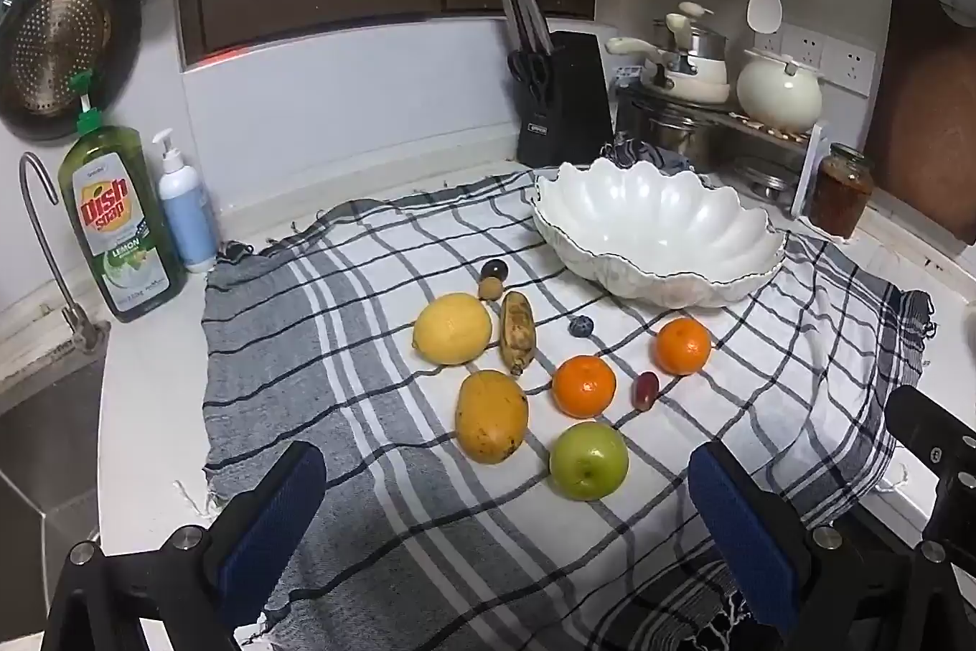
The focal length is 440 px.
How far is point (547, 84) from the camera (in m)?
0.596
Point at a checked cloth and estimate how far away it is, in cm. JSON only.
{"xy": [446, 594], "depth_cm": 21.1}
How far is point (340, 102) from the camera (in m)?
0.534
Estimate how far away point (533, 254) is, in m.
0.490
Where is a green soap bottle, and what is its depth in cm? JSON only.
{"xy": [130, 267], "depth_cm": 36.0}
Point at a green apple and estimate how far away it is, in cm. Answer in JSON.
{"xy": [589, 454], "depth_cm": 24.4}
